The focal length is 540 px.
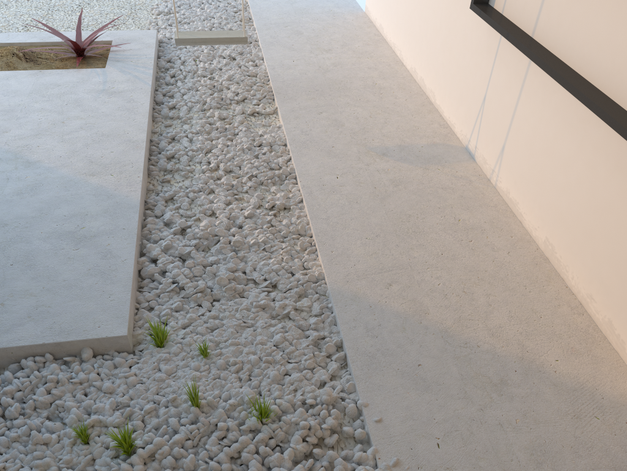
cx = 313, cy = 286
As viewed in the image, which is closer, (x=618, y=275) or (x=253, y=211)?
(x=618, y=275)

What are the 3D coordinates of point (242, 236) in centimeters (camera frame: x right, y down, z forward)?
(-35, -25, 266)

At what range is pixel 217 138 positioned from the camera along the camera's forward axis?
3383 mm

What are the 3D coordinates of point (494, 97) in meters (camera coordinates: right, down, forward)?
(0.98, -1.03, 2.94)

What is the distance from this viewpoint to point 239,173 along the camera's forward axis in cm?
311

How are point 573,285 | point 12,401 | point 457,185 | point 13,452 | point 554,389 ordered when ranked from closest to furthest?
1. point 13,452
2. point 12,401
3. point 554,389
4. point 573,285
5. point 457,185

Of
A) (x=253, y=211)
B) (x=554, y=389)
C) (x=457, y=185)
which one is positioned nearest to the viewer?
(x=554, y=389)

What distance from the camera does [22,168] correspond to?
286cm

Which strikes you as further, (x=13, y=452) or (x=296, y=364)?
(x=296, y=364)

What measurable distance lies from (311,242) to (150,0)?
13.4ft

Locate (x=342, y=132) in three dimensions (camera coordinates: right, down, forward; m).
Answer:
(0.18, -0.97, 3.41)

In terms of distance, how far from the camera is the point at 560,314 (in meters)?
2.32

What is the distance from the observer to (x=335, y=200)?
2869 millimetres

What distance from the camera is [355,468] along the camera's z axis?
70.7 inches

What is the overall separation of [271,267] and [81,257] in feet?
2.74

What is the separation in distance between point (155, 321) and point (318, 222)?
3.15 ft

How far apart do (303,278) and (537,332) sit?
1.02 m

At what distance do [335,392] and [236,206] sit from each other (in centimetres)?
125

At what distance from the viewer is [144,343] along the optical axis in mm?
2154

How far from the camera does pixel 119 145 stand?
3.08 metres

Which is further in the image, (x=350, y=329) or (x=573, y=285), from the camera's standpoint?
(x=573, y=285)

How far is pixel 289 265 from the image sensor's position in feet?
8.27

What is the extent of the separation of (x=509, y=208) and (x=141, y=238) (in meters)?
1.91
